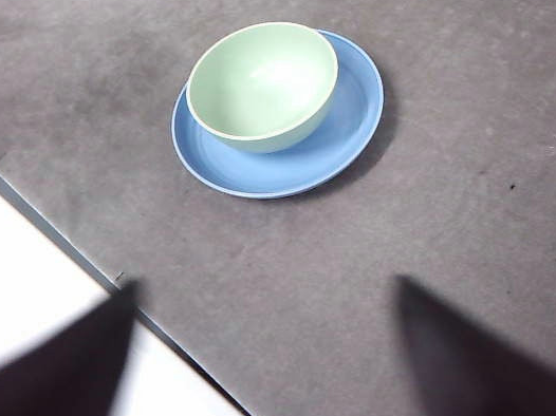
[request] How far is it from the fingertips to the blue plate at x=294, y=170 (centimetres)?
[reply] Roughly 29.8 centimetres
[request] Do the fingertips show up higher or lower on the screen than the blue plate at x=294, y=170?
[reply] Lower
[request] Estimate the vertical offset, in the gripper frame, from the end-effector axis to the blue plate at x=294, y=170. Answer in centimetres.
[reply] Down 7.4 centimetres
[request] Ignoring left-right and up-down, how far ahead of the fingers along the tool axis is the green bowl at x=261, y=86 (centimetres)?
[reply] Roughly 36.4 centimetres
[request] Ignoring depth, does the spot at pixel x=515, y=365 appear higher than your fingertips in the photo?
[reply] No
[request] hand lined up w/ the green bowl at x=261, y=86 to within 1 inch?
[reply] Yes
